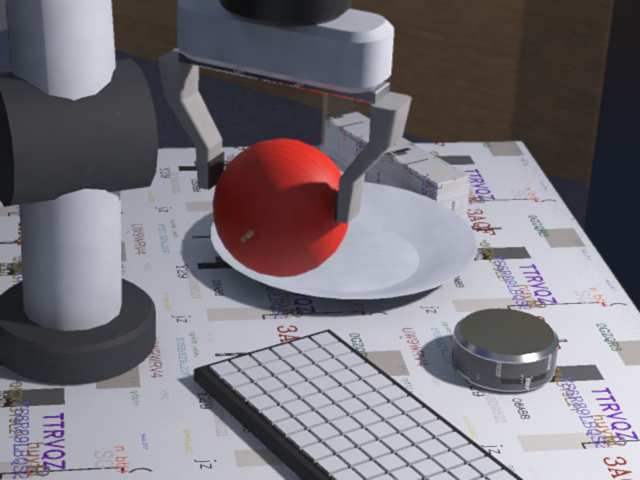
Q: Of the two, the can at column 504, row 350 and the box at column 398, row 163, which is closest to the camera?
A: The can
Q: From where this photo was taken, how far away is the keyboard at column 342, row 415?
A: 1.21 metres
Q: How far away does the point at column 194, row 191 sit from the point where this was shot?
A: 1.59 metres
Q: Say the depth of the point at column 39, row 158.
A: 1.18 metres
Q: Is the point at column 357, row 336 less than 1.7 metres away from where the picture was taken? True or false?
A: True
Q: Tell me: the point at column 165, row 157 or the point at column 247, row 49, which is nearer the camera?
A: The point at column 247, row 49
